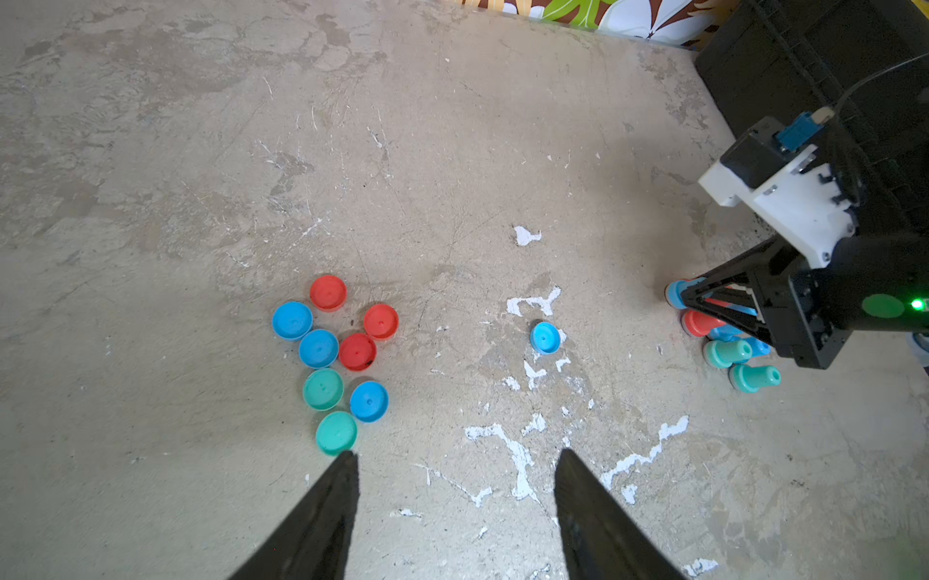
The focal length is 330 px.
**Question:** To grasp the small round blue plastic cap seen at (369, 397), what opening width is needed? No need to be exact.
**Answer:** 3cm

